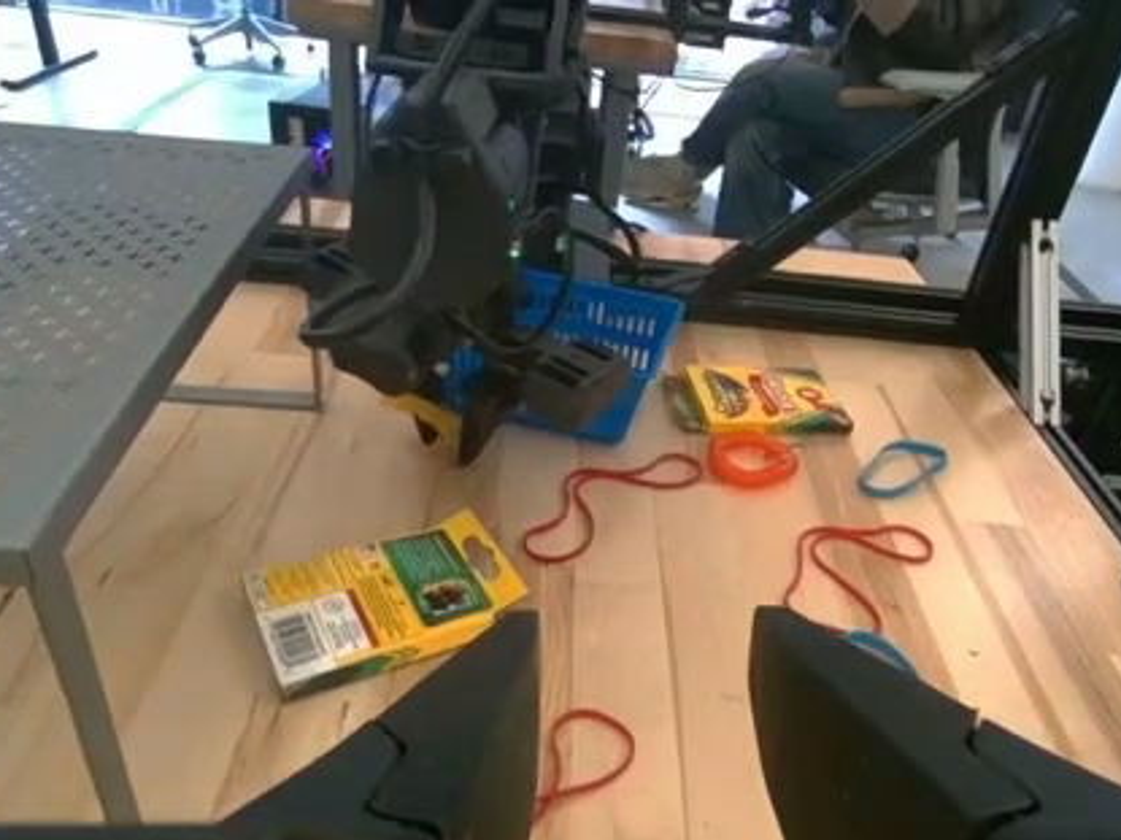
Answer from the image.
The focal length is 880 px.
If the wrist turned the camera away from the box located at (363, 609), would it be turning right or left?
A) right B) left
A
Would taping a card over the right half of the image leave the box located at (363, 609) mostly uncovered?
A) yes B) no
A
